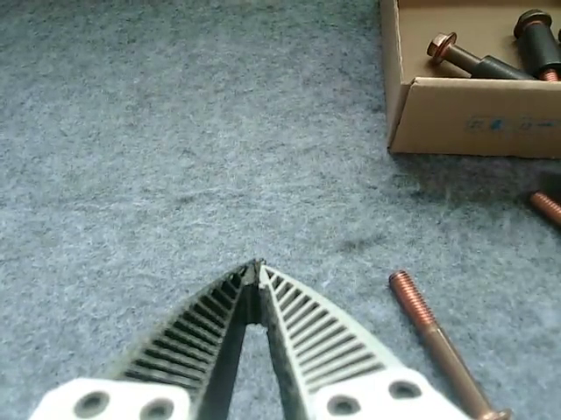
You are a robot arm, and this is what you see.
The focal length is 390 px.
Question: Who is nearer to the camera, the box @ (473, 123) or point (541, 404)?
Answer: Point (541, 404)

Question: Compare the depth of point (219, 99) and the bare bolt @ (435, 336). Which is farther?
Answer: Point (219, 99)

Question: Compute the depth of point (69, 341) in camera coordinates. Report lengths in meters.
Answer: Around 0.184 m

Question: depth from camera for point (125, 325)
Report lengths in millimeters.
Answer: Around 186 mm

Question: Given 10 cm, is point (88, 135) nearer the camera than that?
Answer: Nope

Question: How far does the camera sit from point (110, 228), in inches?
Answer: Around 8.4 in

